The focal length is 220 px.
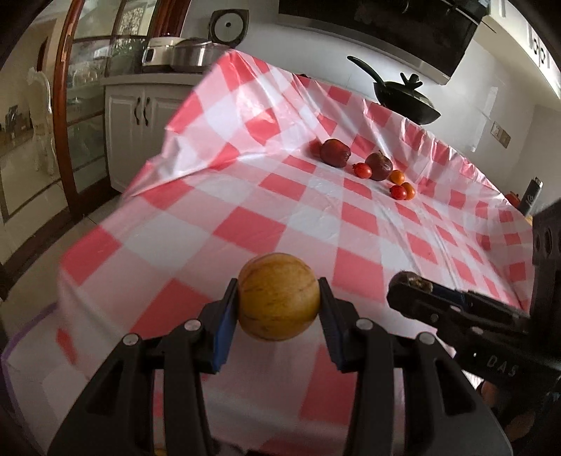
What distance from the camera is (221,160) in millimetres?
276

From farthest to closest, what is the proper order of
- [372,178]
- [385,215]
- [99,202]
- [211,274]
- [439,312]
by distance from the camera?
[99,202] > [372,178] > [385,215] > [211,274] > [439,312]

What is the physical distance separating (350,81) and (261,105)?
0.895 meters

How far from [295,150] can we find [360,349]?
1.331ft

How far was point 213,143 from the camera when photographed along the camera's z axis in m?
0.261

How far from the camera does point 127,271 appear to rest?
0.129 meters

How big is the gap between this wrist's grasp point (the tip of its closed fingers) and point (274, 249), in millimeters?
65

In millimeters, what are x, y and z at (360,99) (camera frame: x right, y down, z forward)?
(205, -335, 448)

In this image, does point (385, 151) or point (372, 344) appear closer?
point (372, 344)

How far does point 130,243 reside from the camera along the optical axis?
149 mm

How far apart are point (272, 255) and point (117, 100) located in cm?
118.8

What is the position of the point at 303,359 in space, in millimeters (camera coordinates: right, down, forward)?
(15, 83, 122)

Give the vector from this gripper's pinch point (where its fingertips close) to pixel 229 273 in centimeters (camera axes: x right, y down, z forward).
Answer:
(-3.8, -0.2, 2.9)

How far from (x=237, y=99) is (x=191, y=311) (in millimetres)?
289

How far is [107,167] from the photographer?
1041 millimetres

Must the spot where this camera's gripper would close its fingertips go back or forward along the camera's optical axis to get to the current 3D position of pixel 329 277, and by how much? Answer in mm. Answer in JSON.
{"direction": "forward", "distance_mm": 54}

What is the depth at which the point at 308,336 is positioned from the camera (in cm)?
13.6

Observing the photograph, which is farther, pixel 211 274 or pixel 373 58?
pixel 373 58

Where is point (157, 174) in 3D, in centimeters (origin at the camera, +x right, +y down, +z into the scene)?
(-13.8, -6.3, 21.0)

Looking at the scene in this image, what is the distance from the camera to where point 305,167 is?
378 millimetres

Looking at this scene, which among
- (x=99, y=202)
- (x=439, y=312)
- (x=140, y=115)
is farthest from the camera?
(x=99, y=202)

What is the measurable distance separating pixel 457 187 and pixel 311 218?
54.2cm

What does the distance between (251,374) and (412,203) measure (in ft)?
1.563

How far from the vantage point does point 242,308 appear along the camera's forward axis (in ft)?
0.309

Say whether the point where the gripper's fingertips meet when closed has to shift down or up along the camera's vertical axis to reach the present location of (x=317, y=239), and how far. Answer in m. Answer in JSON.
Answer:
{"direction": "up", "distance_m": 0.026}

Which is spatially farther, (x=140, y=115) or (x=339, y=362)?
(x=140, y=115)

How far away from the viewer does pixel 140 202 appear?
0.187 m
